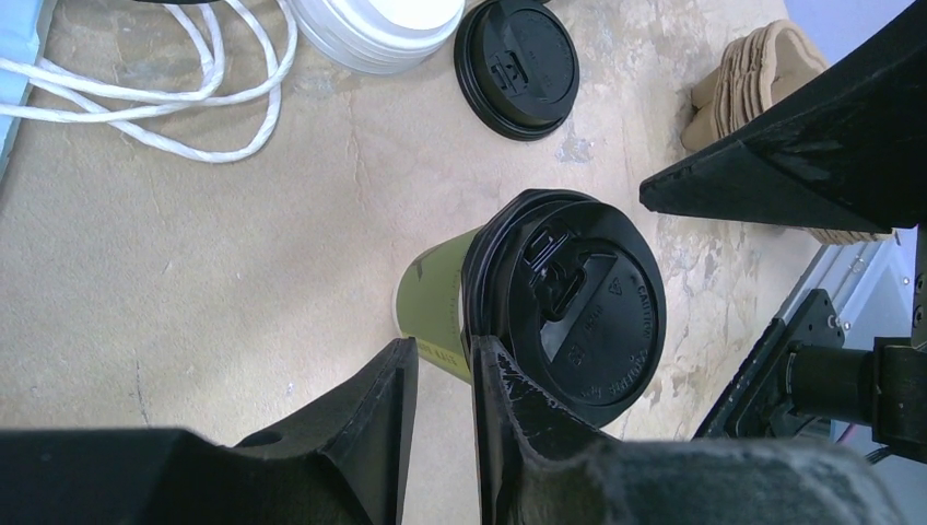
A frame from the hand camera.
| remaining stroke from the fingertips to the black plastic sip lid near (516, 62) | 0.21 meters |
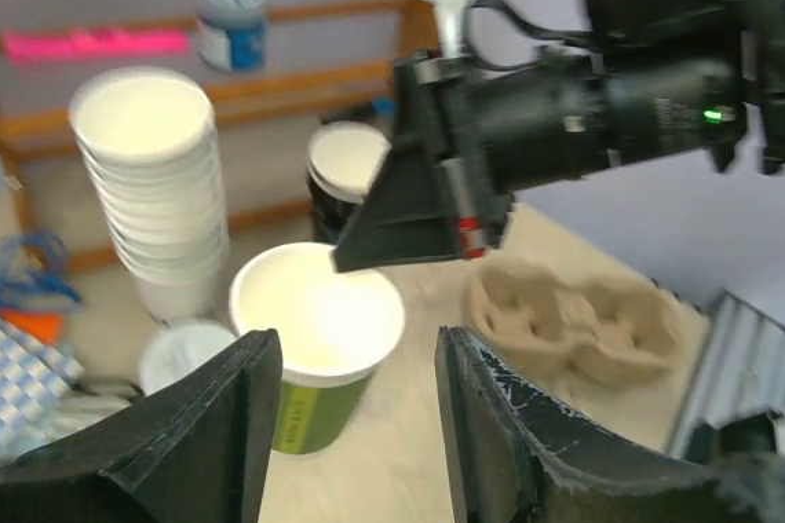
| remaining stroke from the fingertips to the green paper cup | 0.11 meters |
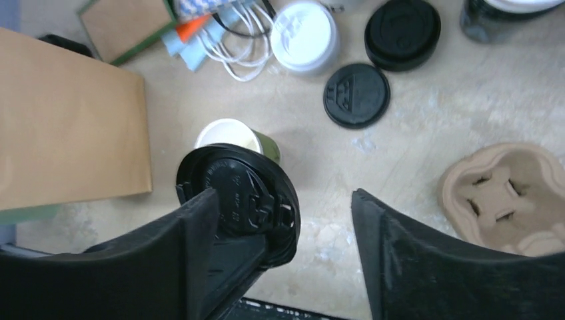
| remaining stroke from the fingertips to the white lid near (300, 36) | 0.29 meters |
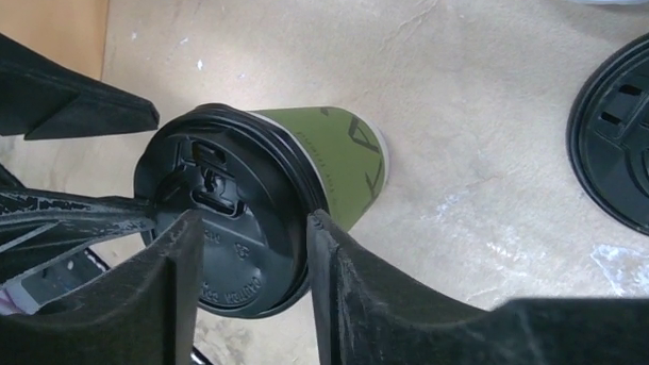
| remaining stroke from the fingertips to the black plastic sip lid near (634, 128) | 0.04 meters |
